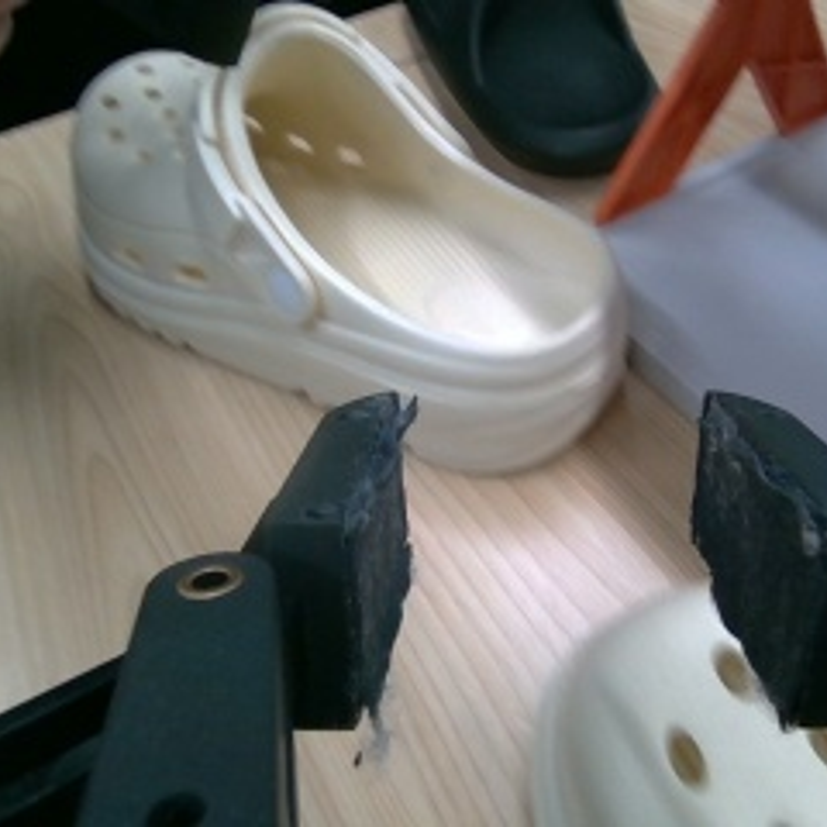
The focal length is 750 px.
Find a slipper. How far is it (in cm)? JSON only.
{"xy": [318, 267], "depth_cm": 22.8}
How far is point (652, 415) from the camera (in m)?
0.26
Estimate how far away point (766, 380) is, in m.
0.26
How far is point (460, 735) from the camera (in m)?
0.20
